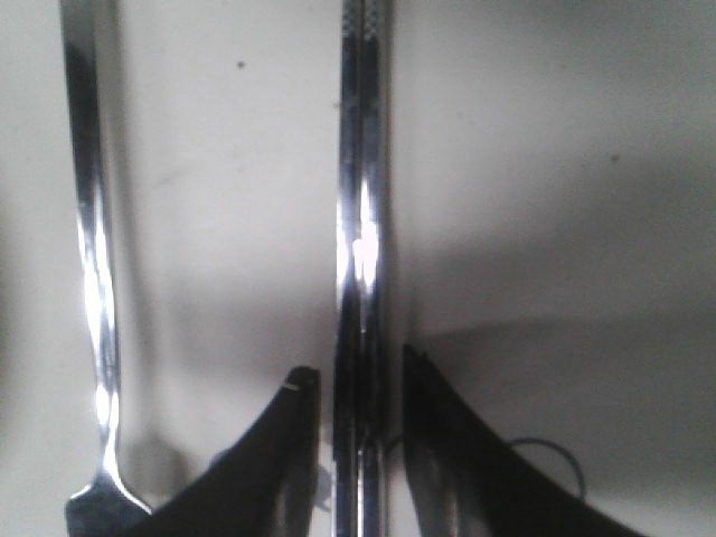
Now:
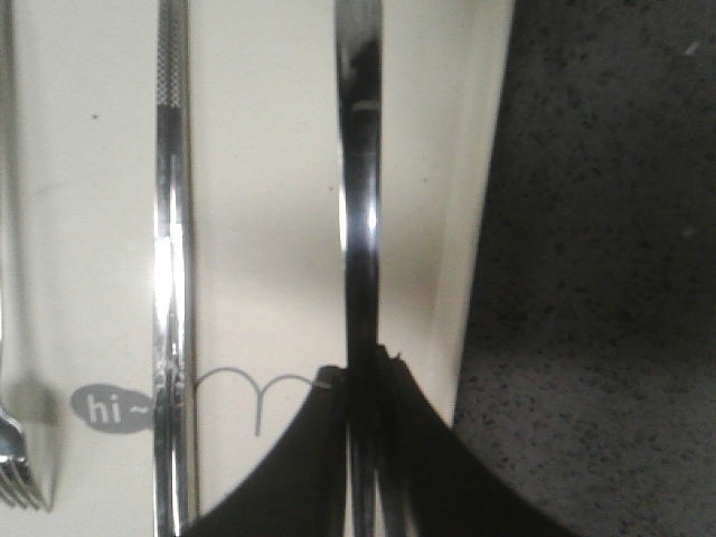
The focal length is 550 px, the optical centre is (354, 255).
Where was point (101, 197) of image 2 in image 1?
[252, 186]
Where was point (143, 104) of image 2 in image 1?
[318, 38]
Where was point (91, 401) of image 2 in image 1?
hidden
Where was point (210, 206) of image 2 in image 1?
[419, 193]
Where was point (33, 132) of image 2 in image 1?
[149, 92]
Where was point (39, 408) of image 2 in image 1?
[166, 478]
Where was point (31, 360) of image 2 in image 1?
[156, 415]
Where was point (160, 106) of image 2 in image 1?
[348, 40]
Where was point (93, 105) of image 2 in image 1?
[240, 45]
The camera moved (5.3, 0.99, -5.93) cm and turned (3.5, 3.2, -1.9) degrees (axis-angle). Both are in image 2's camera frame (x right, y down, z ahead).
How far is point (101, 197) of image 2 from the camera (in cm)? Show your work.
Match in image 1: (252, 186)
Lens distortion: small
Corrected for the turn = (252, 186) rotated by (-3.5, -3.2, 1.9) degrees = (222, 215)
Shift in x = 222 - 101 = 121 px
Pixels from centre = 222 - 354 = -132 px
Depth = (focal length * move right - pixels from centre * move ahead) / shift = (550 * 5.3 - (-132) * (-5.93)) / 121 = (2915 - 782.76) / 121 = 2132.24 / 121 = 17.6 cm
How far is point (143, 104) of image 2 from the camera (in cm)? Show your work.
Match in image 1: (318, 38)
Lens distortion: small
Corrected for the turn = (318, 38) rotated by (-3.5, -3.2, 1.9) degrees = (295, 73)
Shift in x = 295 - 143 = 152 px
Pixels from centre = 295 - 354 = -59 px
Depth = (focal length * move right - pixels from centre * move ahead) / shift = (550 * 5.3 - (-59) * (-5.93)) / 152 = (2915 - 349.87) / 152 = 2565.13 / 152 = 16.9 cm
